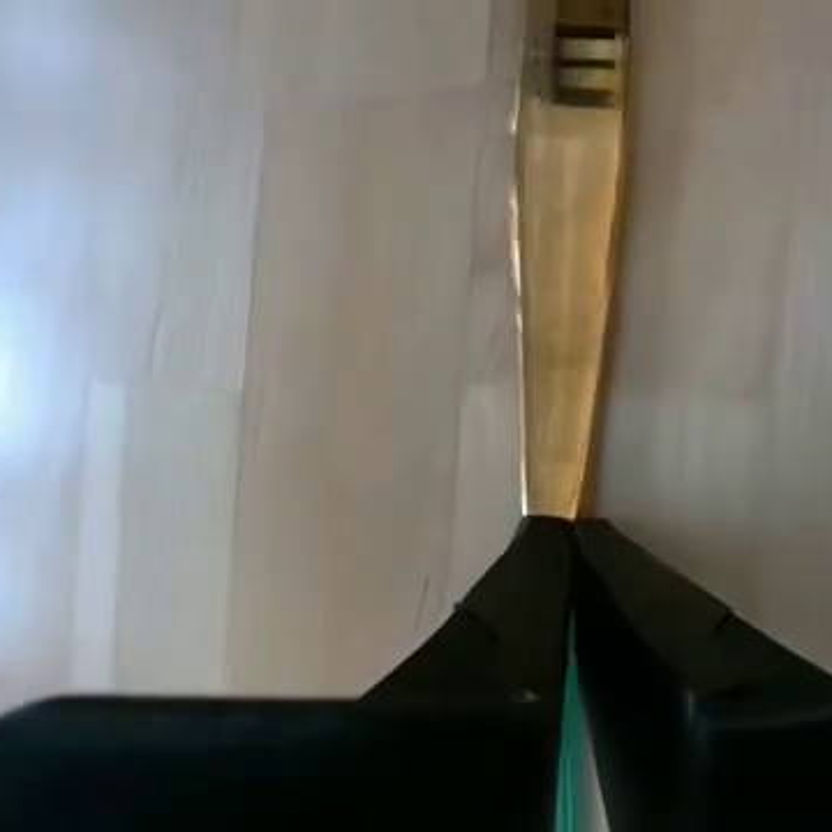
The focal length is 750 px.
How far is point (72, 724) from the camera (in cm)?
3.5
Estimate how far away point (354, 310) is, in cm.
14.1
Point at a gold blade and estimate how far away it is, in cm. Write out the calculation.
Location: (572, 95)
Endpoints: (517, 256), (618, 259)
Size in pixels = √((618 − 517)² + (259 − 256)²) = 101 px
Physical size ≈ 1.6 cm
Depth = focal length × physical size ÷ size in pixels = 750 × 1.6 ÷ 101 = 11.9 cm
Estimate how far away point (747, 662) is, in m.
0.064
